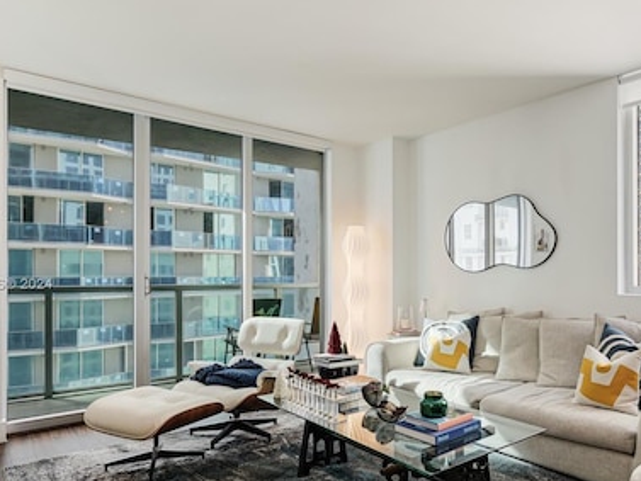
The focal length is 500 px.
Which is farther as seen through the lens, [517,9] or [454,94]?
[454,94]

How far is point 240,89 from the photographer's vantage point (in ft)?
13.6

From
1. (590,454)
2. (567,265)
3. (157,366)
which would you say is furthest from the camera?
(157,366)

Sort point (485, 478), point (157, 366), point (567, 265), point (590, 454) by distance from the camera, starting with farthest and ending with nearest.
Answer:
point (157, 366)
point (567, 265)
point (590, 454)
point (485, 478)

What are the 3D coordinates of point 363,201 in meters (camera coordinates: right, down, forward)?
(0.50, -0.43, 5.70)

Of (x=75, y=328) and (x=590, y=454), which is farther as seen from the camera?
(x=75, y=328)

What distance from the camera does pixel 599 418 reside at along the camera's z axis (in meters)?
2.40

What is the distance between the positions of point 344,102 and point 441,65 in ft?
3.48

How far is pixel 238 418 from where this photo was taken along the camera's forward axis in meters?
3.52

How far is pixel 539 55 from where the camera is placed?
3.25 metres

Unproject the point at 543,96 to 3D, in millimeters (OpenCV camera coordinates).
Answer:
(1810, -1163, 3970)

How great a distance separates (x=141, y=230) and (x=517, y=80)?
3.25 m

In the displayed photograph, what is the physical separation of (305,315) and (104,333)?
6.46ft

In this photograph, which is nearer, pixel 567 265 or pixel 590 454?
pixel 590 454

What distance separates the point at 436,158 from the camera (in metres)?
5.05

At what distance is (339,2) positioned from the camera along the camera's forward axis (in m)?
2.80

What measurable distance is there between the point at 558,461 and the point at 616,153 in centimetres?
225

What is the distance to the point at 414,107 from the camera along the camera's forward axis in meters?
4.39

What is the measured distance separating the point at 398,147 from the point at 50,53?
10.2ft

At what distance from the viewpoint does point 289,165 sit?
5426mm

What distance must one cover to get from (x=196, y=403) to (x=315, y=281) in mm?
2809

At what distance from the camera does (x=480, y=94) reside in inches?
157

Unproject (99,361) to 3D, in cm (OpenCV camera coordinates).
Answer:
(-182, 102, 434)
